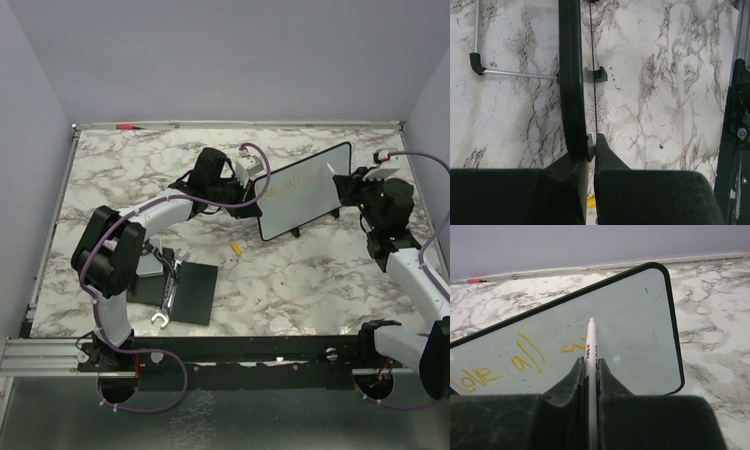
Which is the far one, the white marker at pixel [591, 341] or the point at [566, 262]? the point at [566, 262]
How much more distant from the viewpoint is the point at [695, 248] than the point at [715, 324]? 11.0 cm
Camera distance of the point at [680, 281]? 43.5 cm
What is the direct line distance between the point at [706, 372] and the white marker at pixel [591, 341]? 25.4 cm
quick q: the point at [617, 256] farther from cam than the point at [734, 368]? yes
